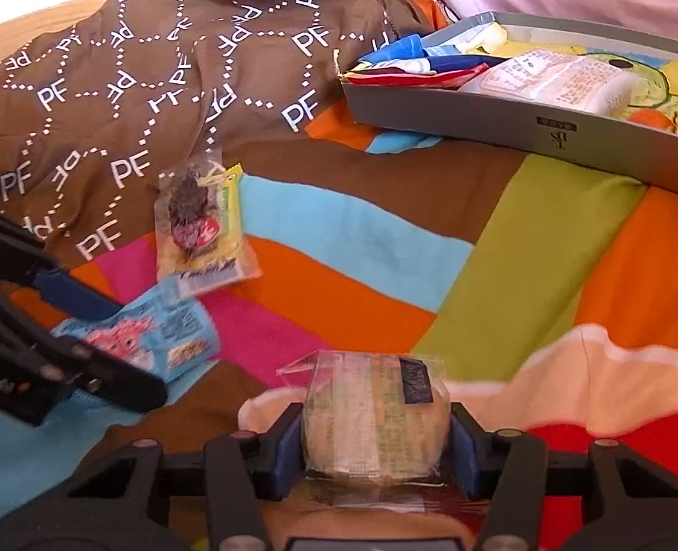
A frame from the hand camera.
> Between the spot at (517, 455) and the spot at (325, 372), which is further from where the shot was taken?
the spot at (325, 372)
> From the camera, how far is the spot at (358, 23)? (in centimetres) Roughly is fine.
35cm
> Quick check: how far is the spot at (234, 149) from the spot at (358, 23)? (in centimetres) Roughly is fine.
15cm
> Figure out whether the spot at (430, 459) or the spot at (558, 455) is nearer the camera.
the spot at (558, 455)
